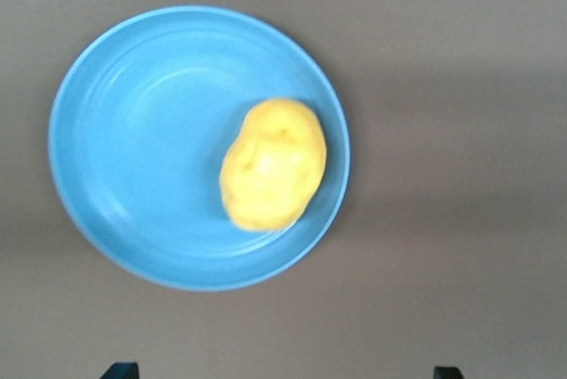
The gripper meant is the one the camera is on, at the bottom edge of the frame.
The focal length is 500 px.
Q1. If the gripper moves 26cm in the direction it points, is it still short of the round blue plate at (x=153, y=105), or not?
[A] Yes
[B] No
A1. B

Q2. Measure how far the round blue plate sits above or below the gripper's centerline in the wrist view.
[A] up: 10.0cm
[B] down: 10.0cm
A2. A

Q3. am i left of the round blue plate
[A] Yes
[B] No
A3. B

